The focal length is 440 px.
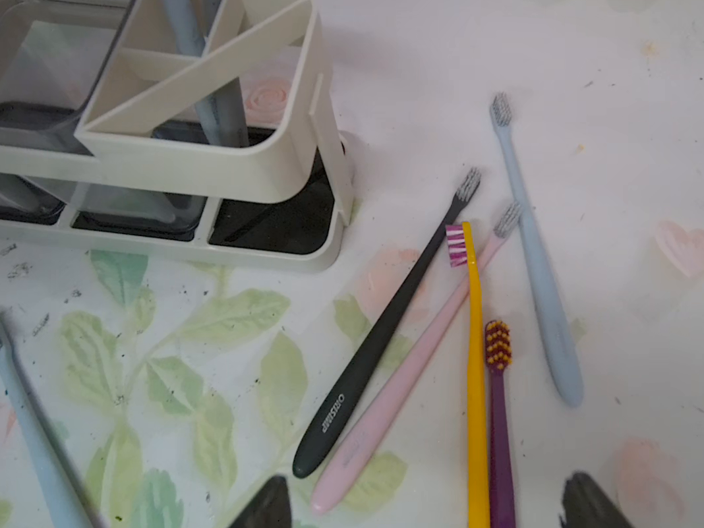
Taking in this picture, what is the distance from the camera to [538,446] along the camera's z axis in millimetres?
218

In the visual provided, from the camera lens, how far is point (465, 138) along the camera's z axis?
0.28 meters

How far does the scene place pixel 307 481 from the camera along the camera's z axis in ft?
0.76

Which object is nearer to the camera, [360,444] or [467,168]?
[360,444]

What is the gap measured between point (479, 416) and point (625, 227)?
14.2 cm

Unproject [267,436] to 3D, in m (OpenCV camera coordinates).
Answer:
(-0.040, 0.081, 0.240)

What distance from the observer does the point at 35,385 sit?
0.27 metres

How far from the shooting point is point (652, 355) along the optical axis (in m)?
0.22

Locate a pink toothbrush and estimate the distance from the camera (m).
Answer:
(416, 362), 0.237 m

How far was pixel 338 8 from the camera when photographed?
1.099 feet

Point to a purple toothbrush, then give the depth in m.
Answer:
(502, 444), 0.216 m

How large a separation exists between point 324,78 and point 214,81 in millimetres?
42

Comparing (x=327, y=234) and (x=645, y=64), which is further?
(x=645, y=64)

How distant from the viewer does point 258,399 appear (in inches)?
9.72

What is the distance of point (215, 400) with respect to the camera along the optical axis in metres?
0.25

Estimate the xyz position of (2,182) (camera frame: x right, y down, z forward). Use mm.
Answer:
(-174, -40, 257)

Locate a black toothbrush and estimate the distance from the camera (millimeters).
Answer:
(367,362), 238 millimeters

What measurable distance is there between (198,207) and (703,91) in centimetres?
34.4

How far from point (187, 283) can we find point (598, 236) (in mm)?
244

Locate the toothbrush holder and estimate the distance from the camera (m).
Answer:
[189,161], 0.171 m

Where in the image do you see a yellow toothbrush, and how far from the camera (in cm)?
[476,408], 21.9 cm

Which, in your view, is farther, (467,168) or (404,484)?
(467,168)
